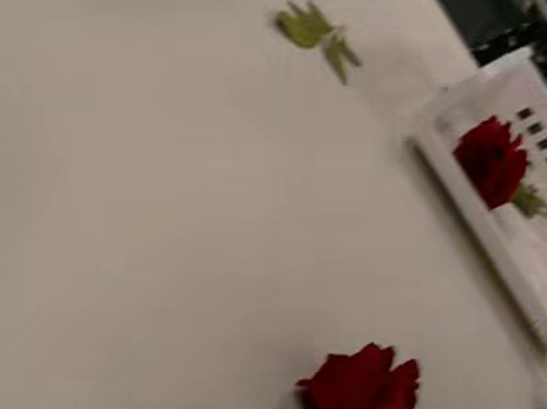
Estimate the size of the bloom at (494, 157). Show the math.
Real span ≈ 8.7 cm
Endpoints: (474, 127), (515, 188)
Apparent span = √((515 − 474)² + (188 − 127)²) = 73 px
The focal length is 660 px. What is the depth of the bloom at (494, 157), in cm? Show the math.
Depth = focal length × real span / apparent span = 660 × 8.7 / 73 = 78.7 cm
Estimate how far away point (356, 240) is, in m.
0.610
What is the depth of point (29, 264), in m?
0.368
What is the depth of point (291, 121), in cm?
63.1
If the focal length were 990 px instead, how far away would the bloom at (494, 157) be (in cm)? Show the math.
Depth = focal length × real span / apparent span = 990 × 8.7 / 73 = 118.0 cm
